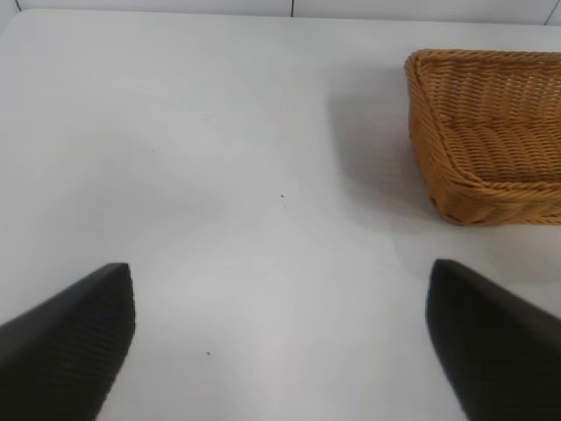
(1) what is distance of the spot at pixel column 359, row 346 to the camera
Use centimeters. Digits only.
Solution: 36.4
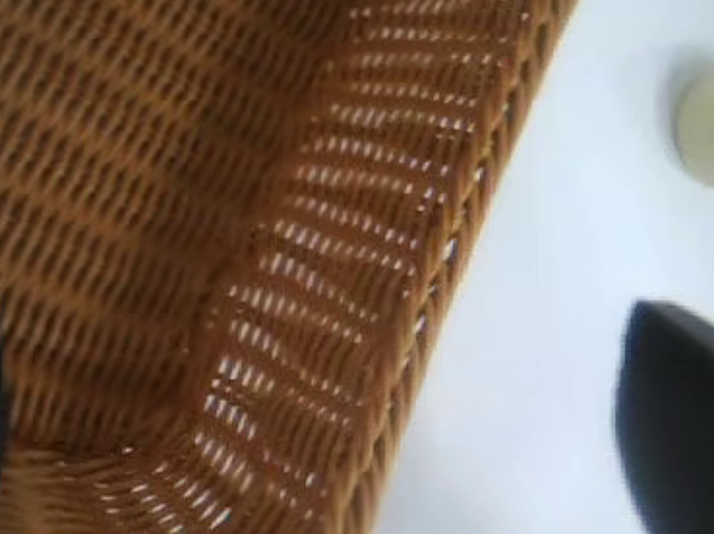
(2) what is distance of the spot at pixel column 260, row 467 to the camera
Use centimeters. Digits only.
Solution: 30.5
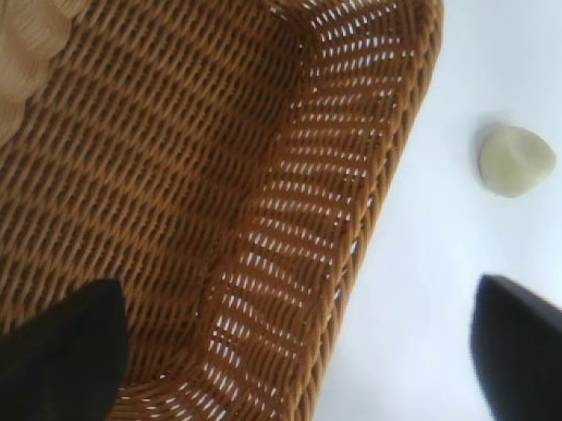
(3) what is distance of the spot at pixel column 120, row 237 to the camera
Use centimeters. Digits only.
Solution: 28.7
